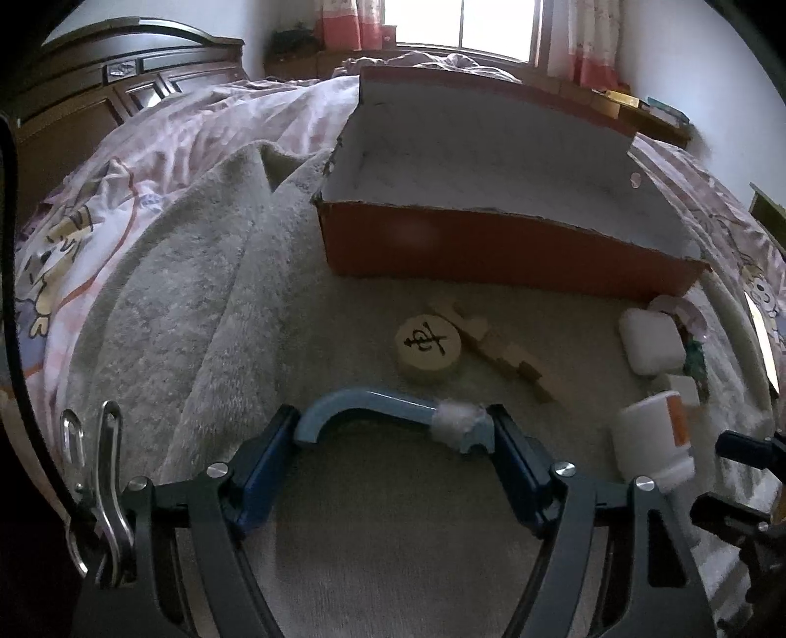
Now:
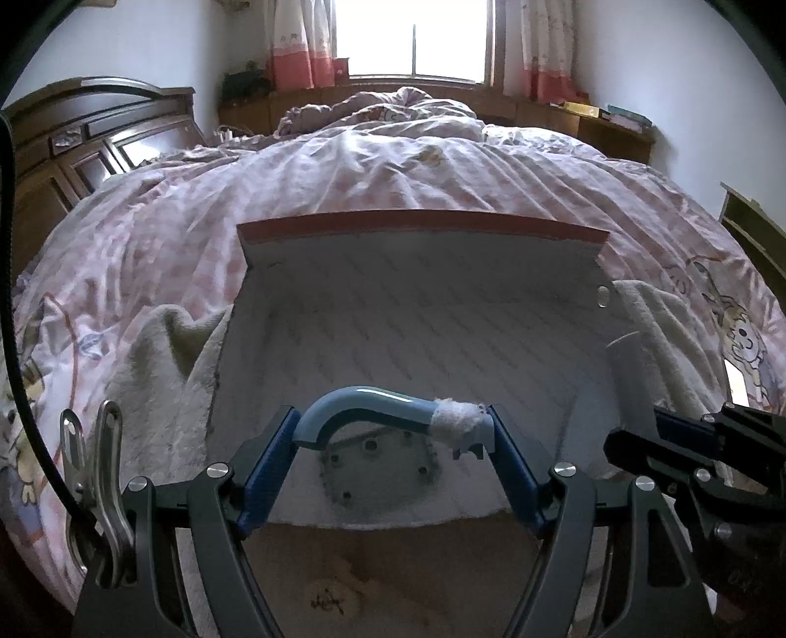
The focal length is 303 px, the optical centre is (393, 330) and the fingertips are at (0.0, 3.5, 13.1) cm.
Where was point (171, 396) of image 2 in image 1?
[262, 192]
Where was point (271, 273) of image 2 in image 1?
[375, 111]
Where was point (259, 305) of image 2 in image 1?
[358, 141]
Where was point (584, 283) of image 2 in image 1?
[622, 174]
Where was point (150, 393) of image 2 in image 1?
[240, 187]
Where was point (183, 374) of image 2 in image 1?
[273, 185]
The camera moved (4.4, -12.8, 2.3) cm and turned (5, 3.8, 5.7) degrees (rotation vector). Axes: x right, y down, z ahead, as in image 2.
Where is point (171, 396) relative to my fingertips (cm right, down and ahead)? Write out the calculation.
In image 1: (262, 192)
Lens distortion: too large to triangulate
Depth by eye ~ 18.1 cm
Right of the camera ~ -17.0 cm
Down from the camera ~ 5.1 cm
From the fingertips = (right, down, depth) - fingertips = (-17.0, 5.1, 18.1) - (0.0, 3.5, 13.1) = (-17.0, 1.6, 5.0) cm
If I closed now, would that point be between the fingertips? no
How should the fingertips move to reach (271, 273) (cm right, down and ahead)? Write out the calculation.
In image 1: (375, 111)
Lens distortion: too large to triangulate
Depth by eye ~ 20.6 cm
Right of the camera ~ -8.9 cm
Down from the camera ~ -4.2 cm
From the fingertips = (right, down, depth) - fingertips = (-8.9, -4.2, 20.6) - (0.0, 3.5, 13.1) = (-8.9, -7.7, 7.5) cm
If I closed now, would that point be between the fingertips? no
